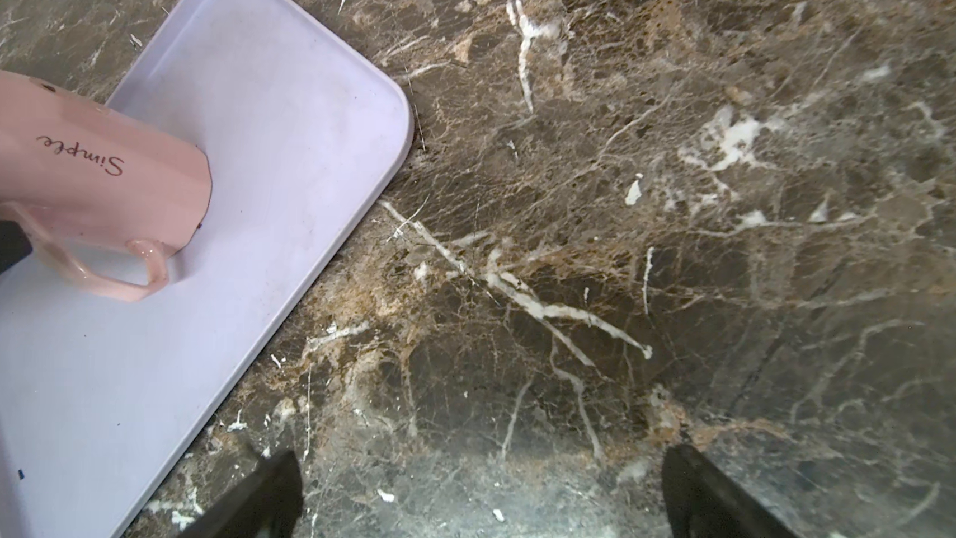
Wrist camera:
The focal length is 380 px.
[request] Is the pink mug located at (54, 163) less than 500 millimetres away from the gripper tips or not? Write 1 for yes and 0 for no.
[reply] 1
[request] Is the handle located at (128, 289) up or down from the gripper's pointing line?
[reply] down
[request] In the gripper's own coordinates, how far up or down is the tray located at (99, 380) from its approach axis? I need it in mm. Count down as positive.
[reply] 107
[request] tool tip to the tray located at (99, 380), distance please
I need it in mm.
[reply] 322
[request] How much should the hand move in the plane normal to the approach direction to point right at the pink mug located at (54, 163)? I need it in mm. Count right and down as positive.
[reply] (-226, -38)
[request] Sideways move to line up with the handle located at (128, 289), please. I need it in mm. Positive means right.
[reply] -224
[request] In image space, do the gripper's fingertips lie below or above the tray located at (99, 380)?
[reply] below
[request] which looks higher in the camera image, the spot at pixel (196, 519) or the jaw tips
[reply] the jaw tips
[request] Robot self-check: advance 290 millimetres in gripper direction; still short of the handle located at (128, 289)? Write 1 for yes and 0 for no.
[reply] 0
